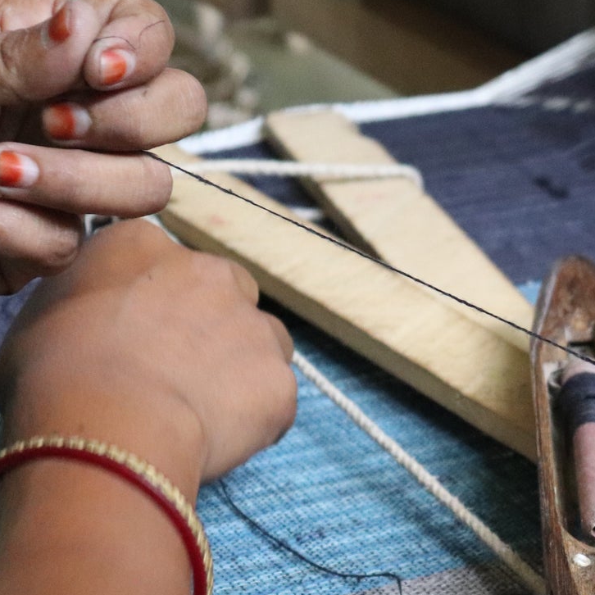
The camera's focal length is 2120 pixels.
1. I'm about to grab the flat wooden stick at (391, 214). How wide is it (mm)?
~32 mm
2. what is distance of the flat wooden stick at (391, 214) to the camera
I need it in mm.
~851 mm
